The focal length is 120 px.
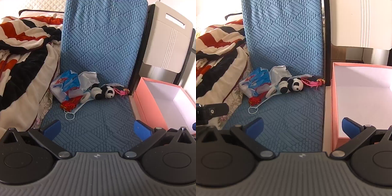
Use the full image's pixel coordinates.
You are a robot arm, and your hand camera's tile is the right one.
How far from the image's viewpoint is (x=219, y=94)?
15.54 inches

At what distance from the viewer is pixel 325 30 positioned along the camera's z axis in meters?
0.403

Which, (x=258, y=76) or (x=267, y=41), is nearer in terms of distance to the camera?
(x=267, y=41)

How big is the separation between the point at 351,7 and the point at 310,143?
0.500 metres

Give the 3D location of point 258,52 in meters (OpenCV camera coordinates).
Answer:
(-0.171, -0.209, 0.536)

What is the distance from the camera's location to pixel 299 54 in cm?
50.0

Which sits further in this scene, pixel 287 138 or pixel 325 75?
pixel 325 75

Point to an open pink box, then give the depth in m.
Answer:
(335, 106), 0.294 m

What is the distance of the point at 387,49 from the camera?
1.262 ft

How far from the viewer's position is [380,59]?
76.4cm

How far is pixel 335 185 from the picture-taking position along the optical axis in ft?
0.123

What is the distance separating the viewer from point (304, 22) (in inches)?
16.07

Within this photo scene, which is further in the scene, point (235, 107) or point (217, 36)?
point (217, 36)

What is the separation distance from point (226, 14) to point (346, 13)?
4.851 feet

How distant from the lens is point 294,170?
0.158 ft

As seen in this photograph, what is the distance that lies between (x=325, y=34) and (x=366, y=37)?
0.174 m

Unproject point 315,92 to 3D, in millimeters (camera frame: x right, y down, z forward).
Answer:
(90, -21, 503)

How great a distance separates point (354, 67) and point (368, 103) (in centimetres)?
15.8
